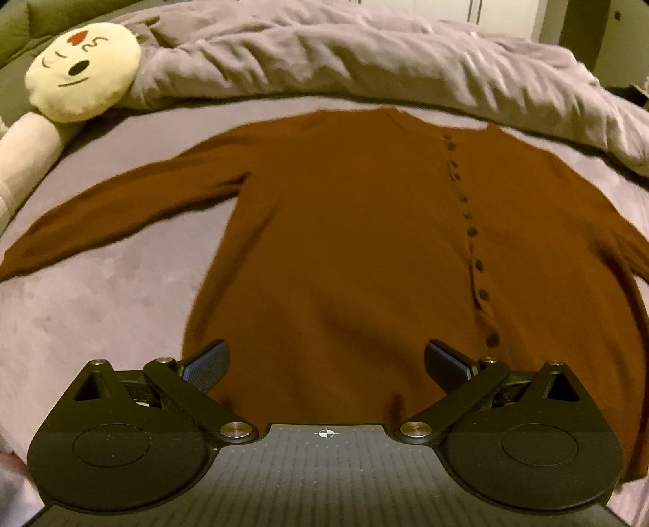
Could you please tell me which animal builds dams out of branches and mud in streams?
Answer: The beaver.
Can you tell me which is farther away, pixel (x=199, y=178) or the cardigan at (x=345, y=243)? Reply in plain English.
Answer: Pixel (x=199, y=178), I'd say.
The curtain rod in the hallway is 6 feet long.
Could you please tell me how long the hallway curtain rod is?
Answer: The hallway curtain rod is 6 feet long.
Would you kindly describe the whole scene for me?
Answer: A brown long-sleeved garment with a row of buttons is spread out on a bed with pale pinkish-grey bedding. A bunched-up cover lies behind it, and a pale yellow plush with a smiling face rests at the upper left. A dark gripper is visible along the bottom of the view.
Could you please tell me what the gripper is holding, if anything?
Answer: Nothing, it appears empty.
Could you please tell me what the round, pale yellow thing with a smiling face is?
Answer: It looks like the head of a plush toy or a character pillow.
